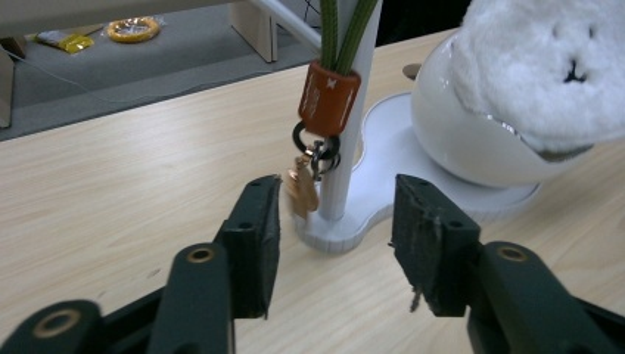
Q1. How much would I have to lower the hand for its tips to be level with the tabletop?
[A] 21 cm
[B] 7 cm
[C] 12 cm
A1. [C]

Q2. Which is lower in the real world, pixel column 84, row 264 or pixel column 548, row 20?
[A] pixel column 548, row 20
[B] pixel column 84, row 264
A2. [B]

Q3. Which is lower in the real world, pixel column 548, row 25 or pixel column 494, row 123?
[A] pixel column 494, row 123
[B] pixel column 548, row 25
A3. [A]

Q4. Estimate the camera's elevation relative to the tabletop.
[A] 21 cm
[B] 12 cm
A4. [A]

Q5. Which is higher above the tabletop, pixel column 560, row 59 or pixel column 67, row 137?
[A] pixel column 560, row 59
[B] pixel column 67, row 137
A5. [A]

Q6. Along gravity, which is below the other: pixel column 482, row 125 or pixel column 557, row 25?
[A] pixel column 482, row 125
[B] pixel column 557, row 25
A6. [A]

